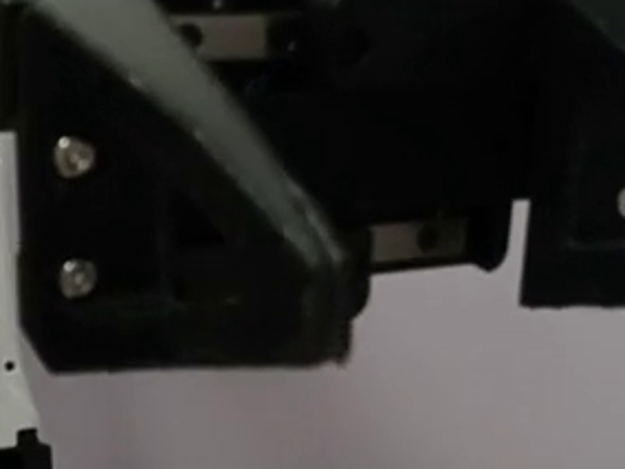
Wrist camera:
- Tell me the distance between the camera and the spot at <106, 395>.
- The spot at <106, 395> sits 0.820 metres from the camera.
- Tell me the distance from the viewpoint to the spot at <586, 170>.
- The z-distance from the camera to the spot at <586, 170> is 0.223 metres.
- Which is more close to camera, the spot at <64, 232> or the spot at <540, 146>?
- Checking the spot at <64, 232> against the spot at <540, 146>, the one with less depth is the spot at <64, 232>.
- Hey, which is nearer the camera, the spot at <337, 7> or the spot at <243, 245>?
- When the spot at <337, 7> and the spot at <243, 245> are compared by distance to the camera, the closer is the spot at <243, 245>.
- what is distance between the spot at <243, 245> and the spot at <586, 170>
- A string stretched from the spot at <243, 245> to the spot at <586, 170> would measure 0.096 metres.
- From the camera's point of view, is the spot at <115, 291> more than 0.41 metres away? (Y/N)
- N
